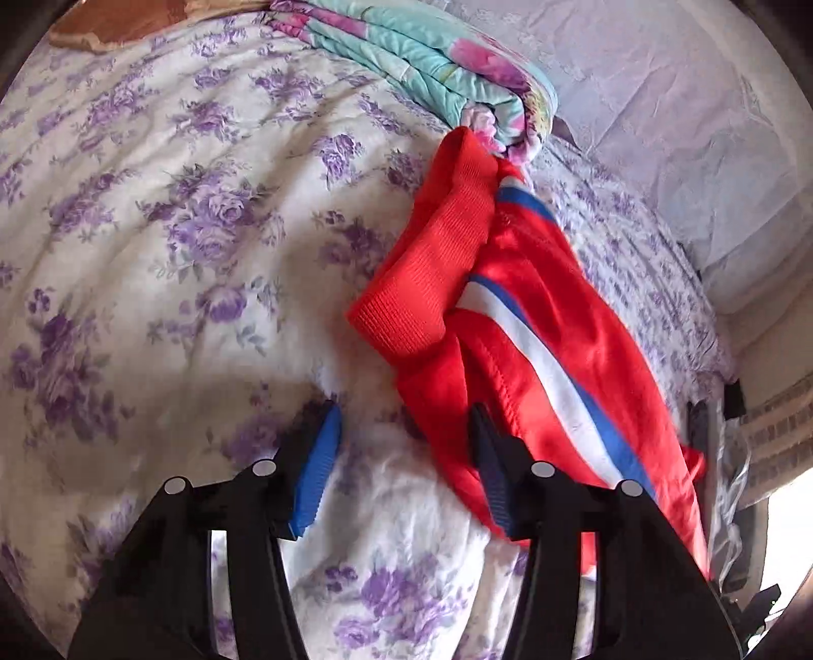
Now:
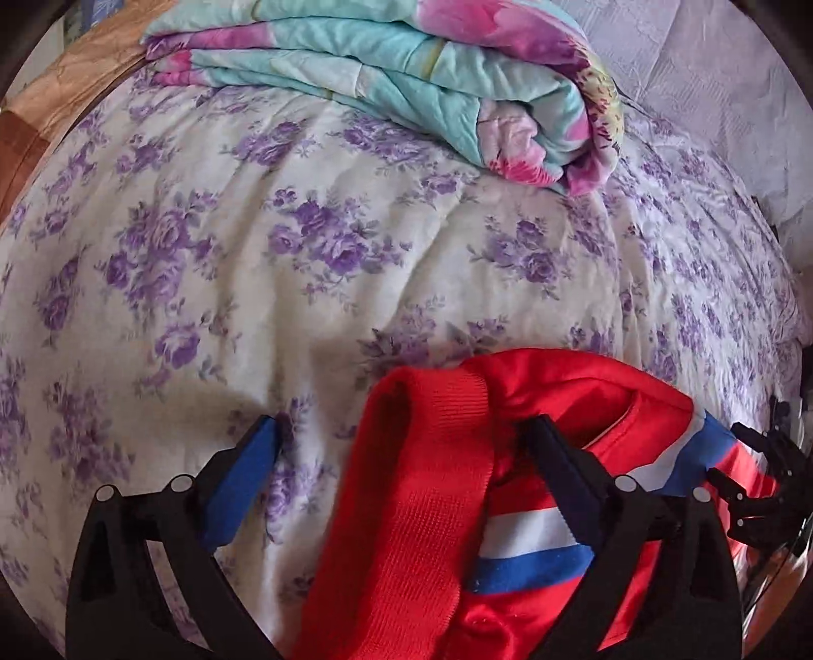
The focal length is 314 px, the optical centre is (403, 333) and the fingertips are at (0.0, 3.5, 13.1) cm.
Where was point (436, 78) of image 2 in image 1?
[447, 83]
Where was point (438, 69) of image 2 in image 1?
[450, 79]
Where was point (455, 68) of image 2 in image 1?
[459, 80]
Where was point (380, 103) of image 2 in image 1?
[412, 88]
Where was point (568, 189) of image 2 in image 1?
[507, 159]
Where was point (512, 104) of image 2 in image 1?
[484, 105]
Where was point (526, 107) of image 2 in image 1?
[491, 108]
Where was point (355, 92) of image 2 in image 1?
[401, 78]
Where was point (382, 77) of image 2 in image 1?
[419, 75]
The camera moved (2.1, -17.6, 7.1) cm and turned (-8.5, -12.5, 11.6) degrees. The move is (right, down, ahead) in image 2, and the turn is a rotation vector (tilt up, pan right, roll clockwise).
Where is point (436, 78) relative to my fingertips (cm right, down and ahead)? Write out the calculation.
In image 1: (447, 83)
Lens distortion: too large to triangulate
Depth by eye: about 14.4 cm
Right of the camera: about 2.0 cm
Down from the camera: about -15.7 cm
Offset = (right, down, depth) - fingertips = (2.0, -15.7, 14.4) - (0.0, 3.5, 13.1) = (2.0, -19.2, 1.3) cm
Is that point where the fingertips would close? no
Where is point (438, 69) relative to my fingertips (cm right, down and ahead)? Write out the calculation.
In image 1: (450, 79)
Lens distortion: too large to triangulate
Depth by eye: about 14.0 cm
Right of the camera: about 2.1 cm
Down from the camera: about -16.2 cm
Offset = (right, down, depth) - fingertips = (2.1, -16.2, 14.0) - (0.0, 3.5, 13.1) = (2.1, -19.7, 0.9) cm
Is that point where the fingertips would close? no
